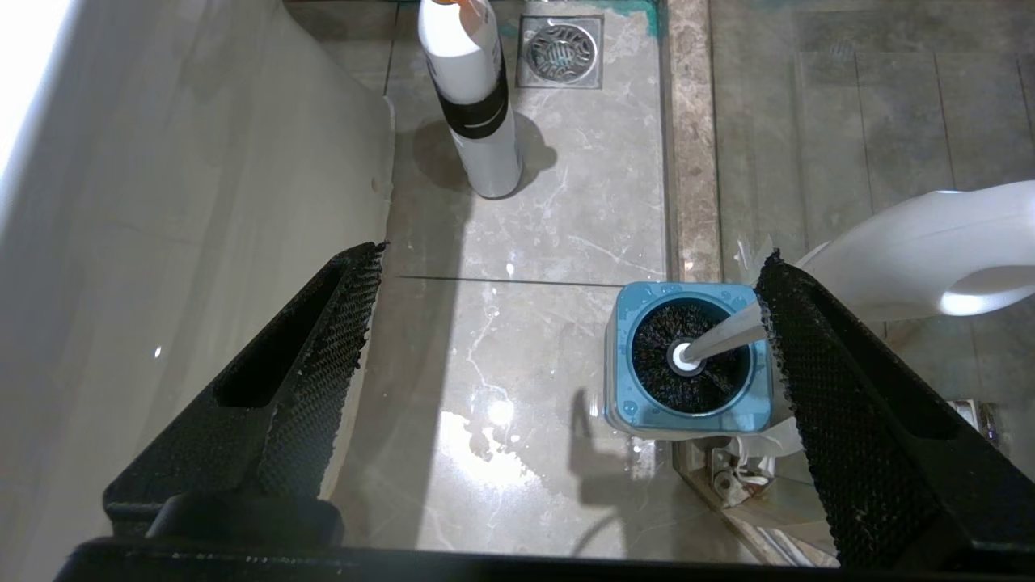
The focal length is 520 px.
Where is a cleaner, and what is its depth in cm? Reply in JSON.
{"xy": [473, 96], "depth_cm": 40.1}
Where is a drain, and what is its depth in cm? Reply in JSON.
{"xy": [559, 49], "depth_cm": 63.0}
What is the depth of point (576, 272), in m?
0.55
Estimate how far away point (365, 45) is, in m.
0.64
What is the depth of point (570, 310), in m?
0.54
